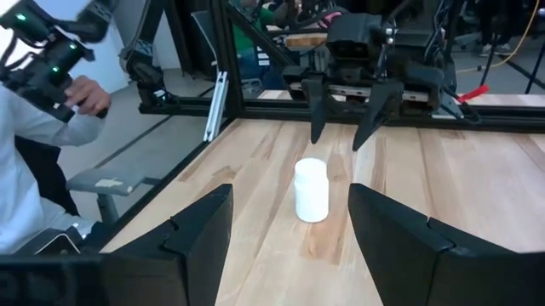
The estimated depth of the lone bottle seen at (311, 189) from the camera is 0.31 m.
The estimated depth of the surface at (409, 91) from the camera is 0.30 m.
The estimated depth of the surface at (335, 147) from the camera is 0.48 m.
